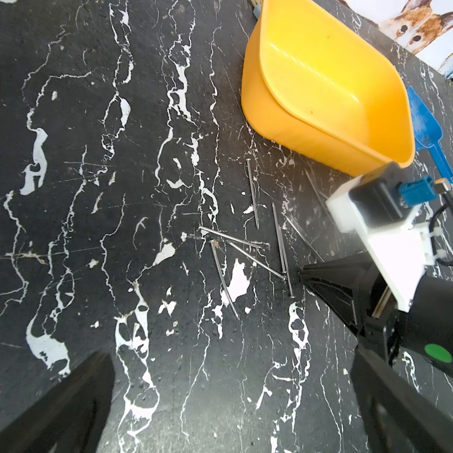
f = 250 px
**Determine if the end effector, advanced 10 cm along its pointing direction, would still be short of the box at (326, 86).
Options: Yes | No**
Yes

**The gripper must shift which way to line up with the box at (326, 86), left or right?
Options: right | left**
right

